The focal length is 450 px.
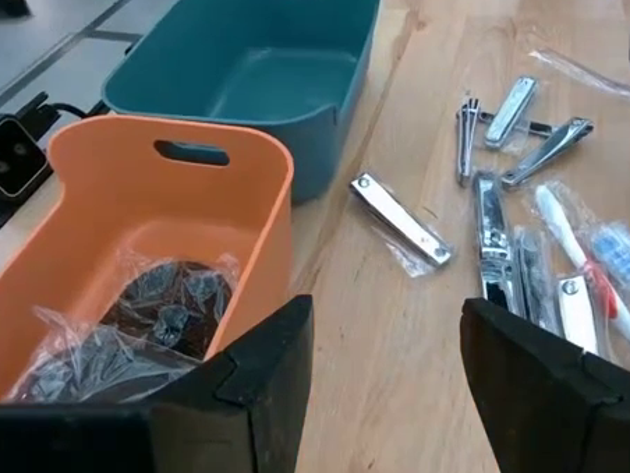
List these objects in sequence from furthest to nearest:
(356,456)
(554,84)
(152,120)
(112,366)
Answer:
(554,84) > (152,120) > (112,366) > (356,456)

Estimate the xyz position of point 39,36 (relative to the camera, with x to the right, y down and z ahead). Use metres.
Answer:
(-1.399, -1.016, 2.362)

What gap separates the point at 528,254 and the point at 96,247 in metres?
0.258

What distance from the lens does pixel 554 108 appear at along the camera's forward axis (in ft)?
1.083

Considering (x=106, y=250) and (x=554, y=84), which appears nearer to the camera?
(x=106, y=250)

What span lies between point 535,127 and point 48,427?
1.134 ft

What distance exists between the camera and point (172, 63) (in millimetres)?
327

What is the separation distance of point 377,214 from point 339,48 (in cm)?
18.7

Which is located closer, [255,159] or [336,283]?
[255,159]

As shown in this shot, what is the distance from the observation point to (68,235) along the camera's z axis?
26.5 cm

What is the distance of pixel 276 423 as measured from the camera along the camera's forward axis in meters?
0.072

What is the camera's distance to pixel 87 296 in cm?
27.5

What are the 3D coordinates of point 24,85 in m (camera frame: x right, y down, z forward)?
(-1.300, -0.676, 2.084)

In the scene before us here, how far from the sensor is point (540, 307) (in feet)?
0.754

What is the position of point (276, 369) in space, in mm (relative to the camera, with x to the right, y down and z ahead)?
(-6, 21, 71)

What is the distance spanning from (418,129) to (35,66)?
95.33 inches

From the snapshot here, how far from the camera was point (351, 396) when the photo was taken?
0.223 m

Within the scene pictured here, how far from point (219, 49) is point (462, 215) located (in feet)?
0.800

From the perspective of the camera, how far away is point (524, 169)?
0.950 feet

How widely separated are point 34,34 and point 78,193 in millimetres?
2692

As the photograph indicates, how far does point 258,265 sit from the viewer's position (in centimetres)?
18.8

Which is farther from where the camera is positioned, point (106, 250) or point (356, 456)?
point (106, 250)

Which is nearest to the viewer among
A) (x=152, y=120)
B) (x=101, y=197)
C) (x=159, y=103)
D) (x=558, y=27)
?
(x=152, y=120)
